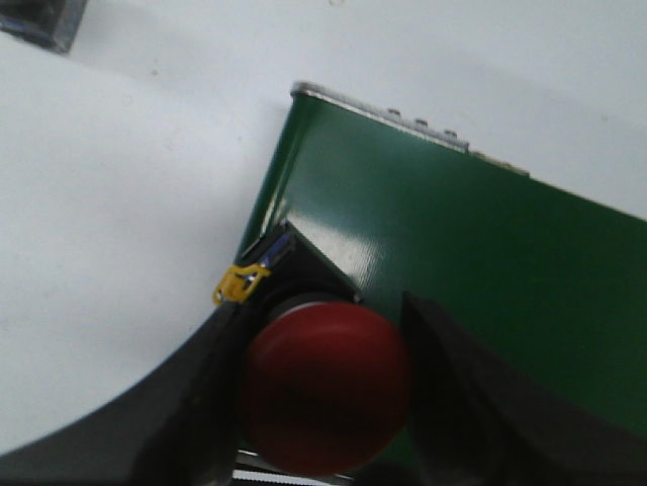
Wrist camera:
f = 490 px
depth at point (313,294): 12.7 cm.
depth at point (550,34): 30.2 cm.
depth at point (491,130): 29.6 cm.
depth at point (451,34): 29.3 cm.
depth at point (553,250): 22.6 cm.
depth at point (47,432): 25.6 cm.
